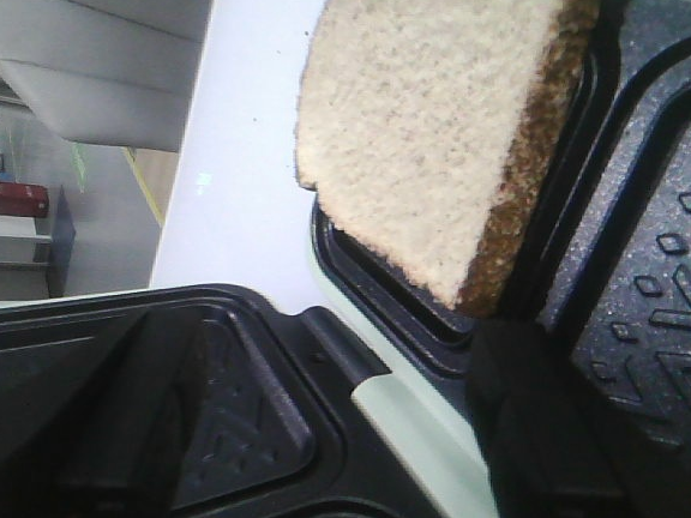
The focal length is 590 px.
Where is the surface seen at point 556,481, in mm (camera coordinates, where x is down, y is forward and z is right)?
(27, 75, 26)

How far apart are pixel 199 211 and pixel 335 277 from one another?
1.043 ft

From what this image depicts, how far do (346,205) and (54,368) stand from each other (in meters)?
0.179

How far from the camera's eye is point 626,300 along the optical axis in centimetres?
15.8

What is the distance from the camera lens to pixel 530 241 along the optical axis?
0.597 ft

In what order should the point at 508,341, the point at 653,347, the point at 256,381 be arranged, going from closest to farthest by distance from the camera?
the point at 508,341 → the point at 653,347 → the point at 256,381

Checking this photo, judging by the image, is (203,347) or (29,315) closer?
(203,347)

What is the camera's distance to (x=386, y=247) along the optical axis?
231mm

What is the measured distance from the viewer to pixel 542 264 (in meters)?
0.178

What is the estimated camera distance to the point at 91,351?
9.2 cm

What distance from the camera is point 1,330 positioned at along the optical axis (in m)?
0.235

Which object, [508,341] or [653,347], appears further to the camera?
[653,347]

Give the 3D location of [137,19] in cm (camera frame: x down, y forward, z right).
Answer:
(-46.8, 113.0, -40.7)

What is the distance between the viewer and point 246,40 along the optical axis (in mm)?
489

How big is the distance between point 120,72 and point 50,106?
0.492ft

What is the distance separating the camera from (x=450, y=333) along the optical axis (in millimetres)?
213

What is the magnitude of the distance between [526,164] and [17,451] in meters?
0.151

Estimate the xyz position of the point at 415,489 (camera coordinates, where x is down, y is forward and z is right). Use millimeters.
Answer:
(72, 190, 22)

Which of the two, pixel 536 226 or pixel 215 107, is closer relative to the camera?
pixel 536 226

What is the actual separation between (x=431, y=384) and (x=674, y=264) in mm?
98

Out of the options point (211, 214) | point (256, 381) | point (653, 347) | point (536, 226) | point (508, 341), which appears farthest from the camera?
point (211, 214)

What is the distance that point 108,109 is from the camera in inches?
44.30
